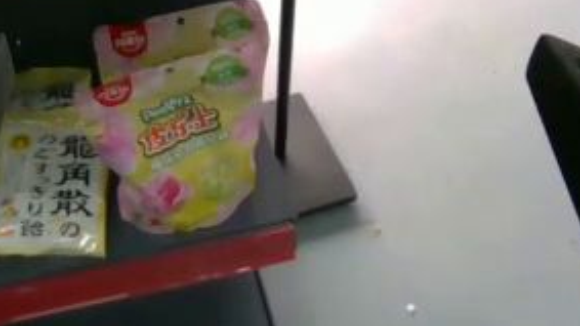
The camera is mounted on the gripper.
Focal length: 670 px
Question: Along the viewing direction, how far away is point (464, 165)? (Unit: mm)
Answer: 1467 millimeters

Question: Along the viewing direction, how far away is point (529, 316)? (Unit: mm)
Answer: 1287 millimeters

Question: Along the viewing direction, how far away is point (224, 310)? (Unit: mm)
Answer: 1099 millimeters

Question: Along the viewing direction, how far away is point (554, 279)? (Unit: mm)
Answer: 1339 millimeters

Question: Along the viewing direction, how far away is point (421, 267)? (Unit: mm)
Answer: 1318 millimeters

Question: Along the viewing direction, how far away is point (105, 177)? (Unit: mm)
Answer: 738 millimeters

